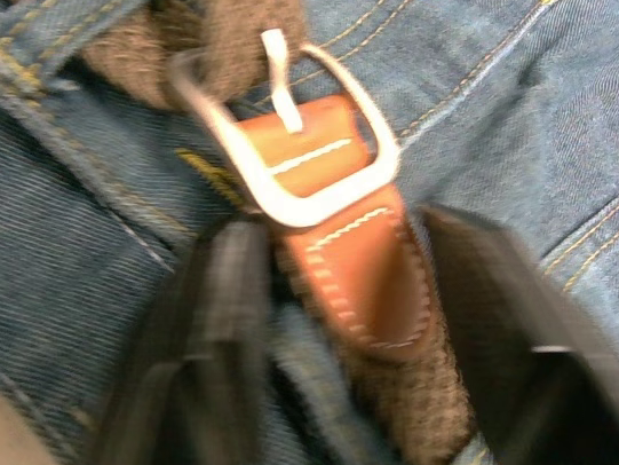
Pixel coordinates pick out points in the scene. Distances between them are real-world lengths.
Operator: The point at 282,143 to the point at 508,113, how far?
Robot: 3.0 inches
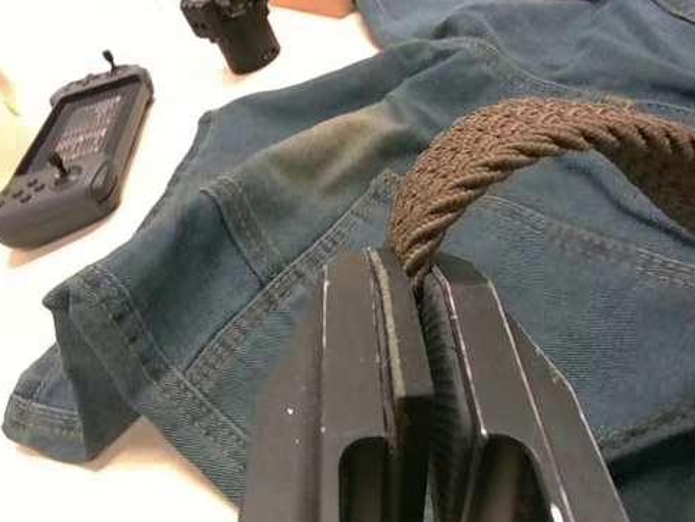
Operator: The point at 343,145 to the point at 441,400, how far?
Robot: 9.2 inches
